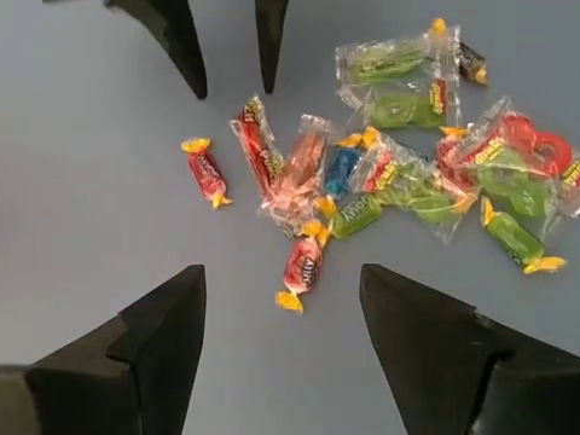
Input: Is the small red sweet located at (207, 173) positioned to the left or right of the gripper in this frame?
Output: Left
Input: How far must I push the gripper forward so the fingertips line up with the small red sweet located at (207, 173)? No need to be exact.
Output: 161 mm
